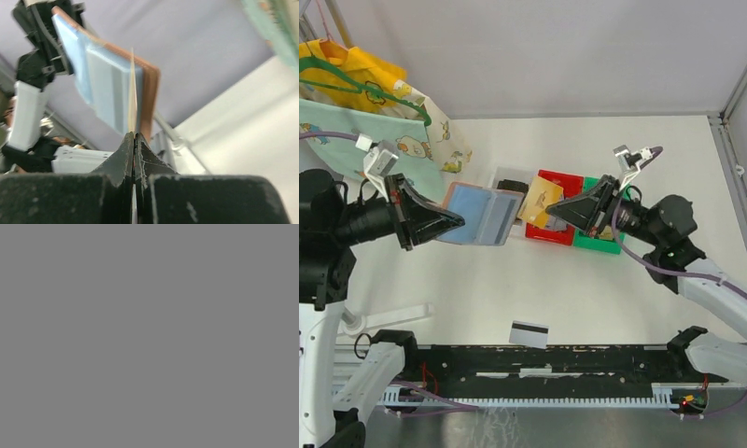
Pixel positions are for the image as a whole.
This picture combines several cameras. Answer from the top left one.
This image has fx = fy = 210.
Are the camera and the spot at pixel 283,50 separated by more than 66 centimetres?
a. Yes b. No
b.
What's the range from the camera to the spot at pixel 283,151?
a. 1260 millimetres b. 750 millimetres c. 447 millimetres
c.
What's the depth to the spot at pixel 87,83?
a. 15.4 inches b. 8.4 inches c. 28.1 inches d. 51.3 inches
b.
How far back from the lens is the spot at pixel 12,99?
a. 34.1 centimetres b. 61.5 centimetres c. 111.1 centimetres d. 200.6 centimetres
b.
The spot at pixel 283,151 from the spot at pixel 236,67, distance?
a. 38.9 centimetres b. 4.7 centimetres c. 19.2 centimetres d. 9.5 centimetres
a.
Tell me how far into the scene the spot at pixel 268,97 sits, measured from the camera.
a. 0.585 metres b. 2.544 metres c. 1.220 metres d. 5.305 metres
a.
